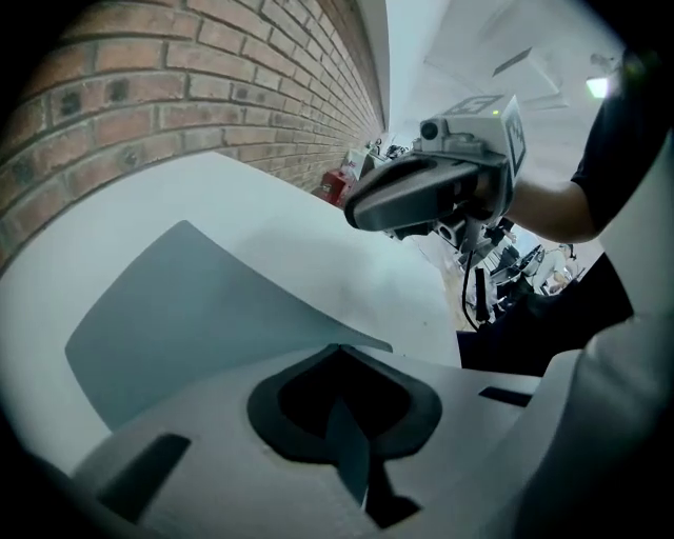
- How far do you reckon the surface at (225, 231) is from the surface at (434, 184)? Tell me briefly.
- They're about 208 mm apart.
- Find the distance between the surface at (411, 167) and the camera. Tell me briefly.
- The depth is 124 mm.
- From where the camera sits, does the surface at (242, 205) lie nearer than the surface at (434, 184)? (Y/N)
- N
